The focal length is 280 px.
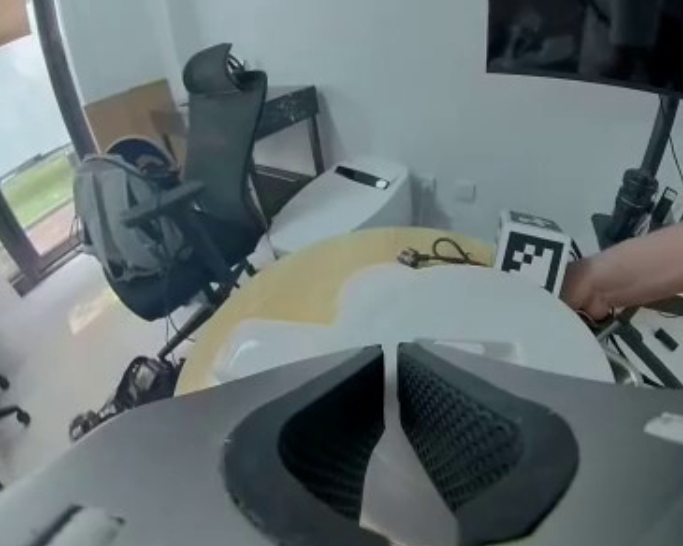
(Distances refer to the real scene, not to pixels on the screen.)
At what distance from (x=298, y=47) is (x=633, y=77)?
4.359 ft

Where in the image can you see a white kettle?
(431, 307)

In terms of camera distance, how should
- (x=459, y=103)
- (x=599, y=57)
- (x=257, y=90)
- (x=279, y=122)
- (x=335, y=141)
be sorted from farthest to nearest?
(x=335, y=141)
(x=279, y=122)
(x=459, y=103)
(x=257, y=90)
(x=599, y=57)

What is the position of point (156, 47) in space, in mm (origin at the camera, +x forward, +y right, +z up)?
(1400, -1373, 1449)

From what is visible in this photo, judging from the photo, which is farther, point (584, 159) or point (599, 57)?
point (584, 159)

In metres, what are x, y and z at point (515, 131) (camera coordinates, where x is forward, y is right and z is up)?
(0.818, 0.638, 0.493)

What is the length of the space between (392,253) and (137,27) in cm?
227.9

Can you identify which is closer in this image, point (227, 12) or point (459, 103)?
point (459, 103)

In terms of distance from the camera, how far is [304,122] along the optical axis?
4.290 feet

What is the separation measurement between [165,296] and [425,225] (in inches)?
44.74

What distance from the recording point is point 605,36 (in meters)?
0.26

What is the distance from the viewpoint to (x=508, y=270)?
0.751 feet

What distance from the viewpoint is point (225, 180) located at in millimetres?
944

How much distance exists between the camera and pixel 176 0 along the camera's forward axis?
1.13 m

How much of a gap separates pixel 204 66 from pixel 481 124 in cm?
105.4

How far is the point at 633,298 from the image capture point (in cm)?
18.5

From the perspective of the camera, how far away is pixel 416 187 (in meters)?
1.24

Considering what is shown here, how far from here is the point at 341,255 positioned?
0.51m
